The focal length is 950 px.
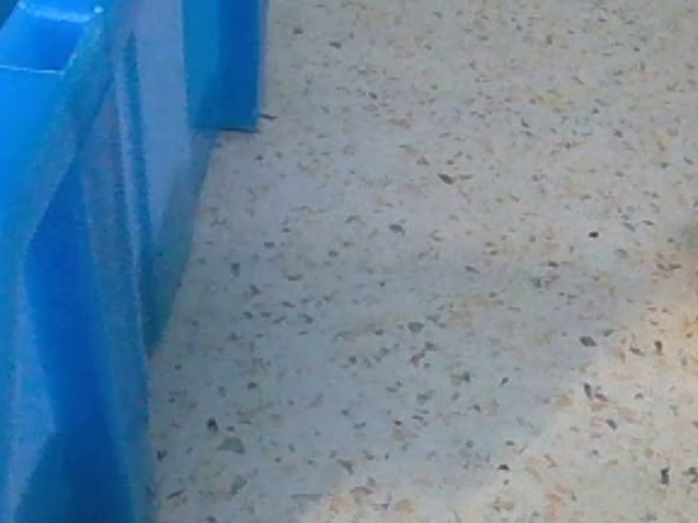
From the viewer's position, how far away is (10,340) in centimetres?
9.2

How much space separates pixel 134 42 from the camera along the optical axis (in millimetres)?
138

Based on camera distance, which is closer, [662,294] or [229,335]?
[229,335]

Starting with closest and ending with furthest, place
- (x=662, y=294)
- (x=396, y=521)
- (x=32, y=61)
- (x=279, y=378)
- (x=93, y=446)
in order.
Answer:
(x=32, y=61), (x=93, y=446), (x=396, y=521), (x=279, y=378), (x=662, y=294)

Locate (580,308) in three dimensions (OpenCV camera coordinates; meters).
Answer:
(0.059, 0.012, 0.241)

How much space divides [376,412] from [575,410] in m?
0.046

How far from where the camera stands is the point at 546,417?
215mm

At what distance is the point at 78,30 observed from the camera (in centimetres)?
11.1

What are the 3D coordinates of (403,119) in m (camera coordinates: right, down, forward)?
(0.017, -0.043, 0.292)

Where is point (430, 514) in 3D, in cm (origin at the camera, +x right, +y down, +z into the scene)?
(1.7, 5.2, 19.5)

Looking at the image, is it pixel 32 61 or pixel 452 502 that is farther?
pixel 452 502

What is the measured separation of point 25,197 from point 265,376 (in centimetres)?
13.0

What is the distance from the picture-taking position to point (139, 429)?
0.549ft

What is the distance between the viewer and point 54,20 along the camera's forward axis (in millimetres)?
112

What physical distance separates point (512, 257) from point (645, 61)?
0.117 metres

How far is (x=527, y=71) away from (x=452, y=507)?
0.556 feet

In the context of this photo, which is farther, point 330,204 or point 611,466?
point 330,204

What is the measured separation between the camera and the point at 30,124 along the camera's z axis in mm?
98

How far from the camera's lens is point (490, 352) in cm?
22.8

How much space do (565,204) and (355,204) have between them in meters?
0.060

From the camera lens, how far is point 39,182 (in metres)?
0.097

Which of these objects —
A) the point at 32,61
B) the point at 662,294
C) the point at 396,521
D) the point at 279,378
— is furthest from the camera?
the point at 662,294

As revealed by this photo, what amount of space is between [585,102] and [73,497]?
21.1 cm
